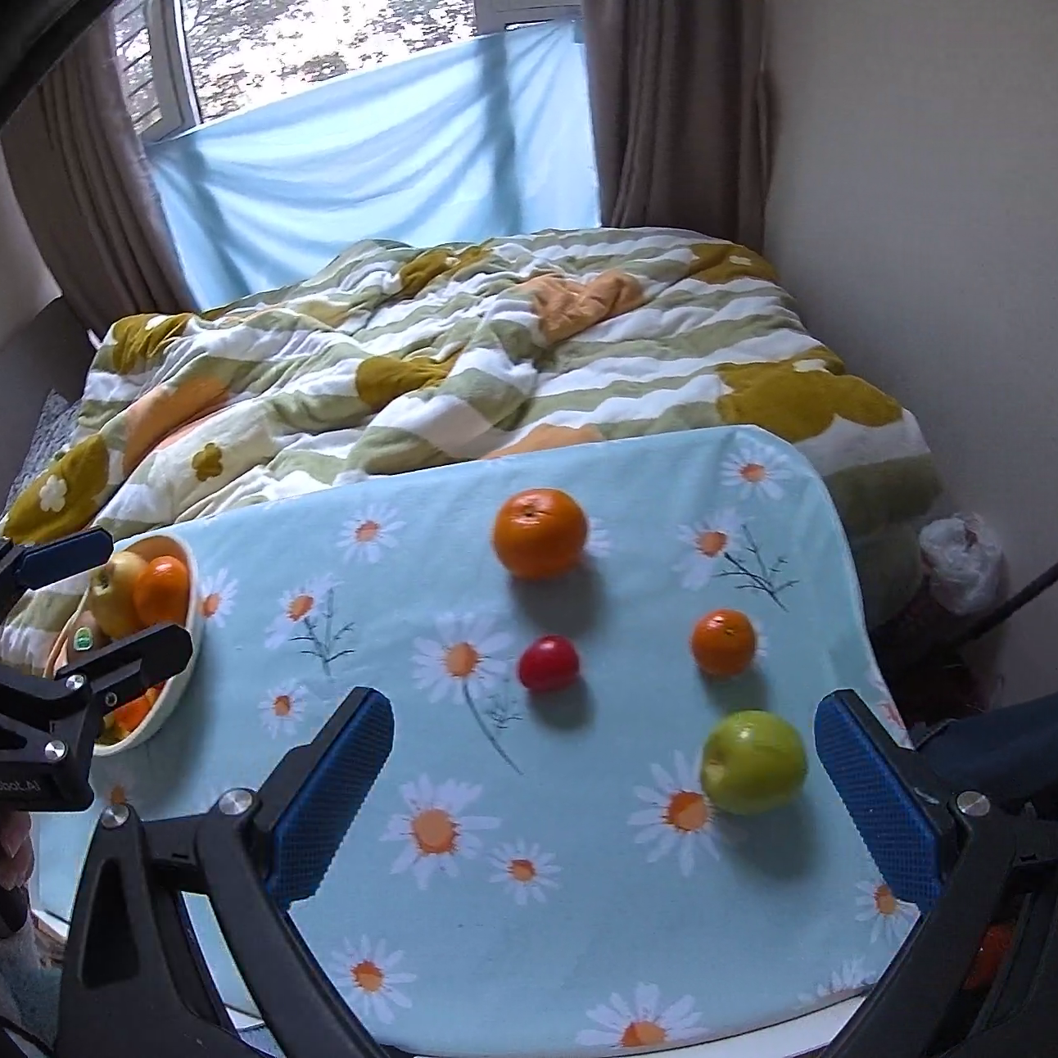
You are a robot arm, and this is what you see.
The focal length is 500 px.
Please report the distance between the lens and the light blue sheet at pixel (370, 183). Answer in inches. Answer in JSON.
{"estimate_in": 40.3}
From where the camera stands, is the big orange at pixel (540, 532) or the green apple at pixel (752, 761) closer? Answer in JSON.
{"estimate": "green apple"}
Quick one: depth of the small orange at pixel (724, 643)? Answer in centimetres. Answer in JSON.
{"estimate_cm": 25.6}
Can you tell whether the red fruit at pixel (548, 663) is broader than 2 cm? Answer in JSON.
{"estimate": true}
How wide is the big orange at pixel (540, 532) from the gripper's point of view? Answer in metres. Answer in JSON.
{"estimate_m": 0.057}
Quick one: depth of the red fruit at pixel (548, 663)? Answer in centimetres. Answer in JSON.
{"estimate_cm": 26.1}
